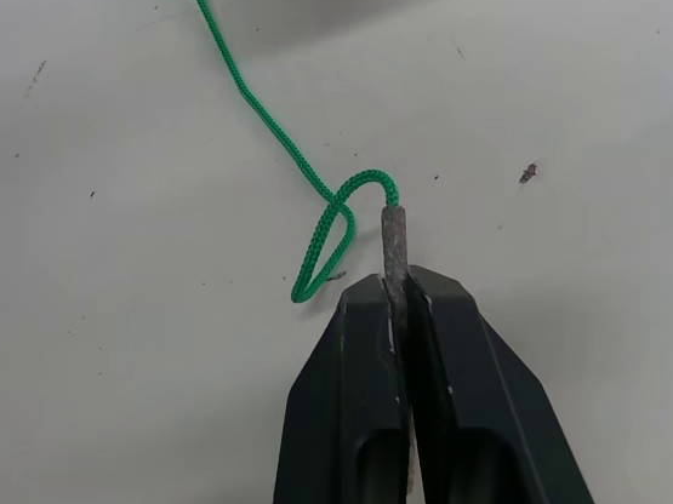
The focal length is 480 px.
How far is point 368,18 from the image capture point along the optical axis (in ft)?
0.454

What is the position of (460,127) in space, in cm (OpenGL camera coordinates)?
(3.2, 3.3, -12.3)

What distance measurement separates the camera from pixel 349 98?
13.1 cm

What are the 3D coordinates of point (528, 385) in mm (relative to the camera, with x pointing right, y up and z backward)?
(27, -19, -66)

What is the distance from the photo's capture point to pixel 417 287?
83mm

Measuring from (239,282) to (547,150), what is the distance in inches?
3.35

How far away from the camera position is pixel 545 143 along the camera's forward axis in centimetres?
11.9

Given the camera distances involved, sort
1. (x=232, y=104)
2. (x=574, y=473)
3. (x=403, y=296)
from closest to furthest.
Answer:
(x=574, y=473) → (x=403, y=296) → (x=232, y=104)

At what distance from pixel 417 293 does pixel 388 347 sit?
0.015m

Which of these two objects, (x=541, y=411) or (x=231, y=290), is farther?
(x=231, y=290)

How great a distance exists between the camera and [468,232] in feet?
0.373

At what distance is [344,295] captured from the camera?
81mm

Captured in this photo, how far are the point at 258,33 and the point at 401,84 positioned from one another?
0.157 feet

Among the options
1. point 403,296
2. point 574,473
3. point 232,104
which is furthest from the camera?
point 232,104

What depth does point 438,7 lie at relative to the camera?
136 mm

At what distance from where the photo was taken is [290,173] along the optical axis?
0.425 ft

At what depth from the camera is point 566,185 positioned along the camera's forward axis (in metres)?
0.115

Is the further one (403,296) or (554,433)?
(403,296)

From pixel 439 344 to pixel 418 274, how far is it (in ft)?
0.079

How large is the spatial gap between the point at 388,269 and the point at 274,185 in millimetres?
50

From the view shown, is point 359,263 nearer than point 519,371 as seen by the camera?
No

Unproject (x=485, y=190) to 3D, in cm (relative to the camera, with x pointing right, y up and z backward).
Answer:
(3.7, 1.5, -11.7)

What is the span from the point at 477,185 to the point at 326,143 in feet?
0.134
